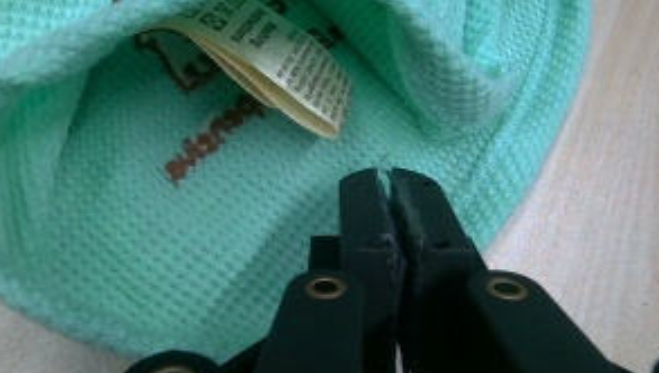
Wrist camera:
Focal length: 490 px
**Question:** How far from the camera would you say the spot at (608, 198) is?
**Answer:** Around 0.127 m.

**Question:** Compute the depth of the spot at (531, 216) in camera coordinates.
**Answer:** I'd estimate 0.123 m.

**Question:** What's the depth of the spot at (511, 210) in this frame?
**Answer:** Somewhere near 0.109 m.

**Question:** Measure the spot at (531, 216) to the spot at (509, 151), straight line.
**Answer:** Approximately 0.025 m.

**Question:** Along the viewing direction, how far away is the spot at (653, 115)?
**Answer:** I'd say 0.139 m.

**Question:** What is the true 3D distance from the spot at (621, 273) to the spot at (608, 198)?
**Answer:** Roughly 0.020 m in a straight line.

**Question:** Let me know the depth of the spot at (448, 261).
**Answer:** 0.072 m.

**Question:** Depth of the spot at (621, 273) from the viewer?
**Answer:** The depth is 0.121 m.

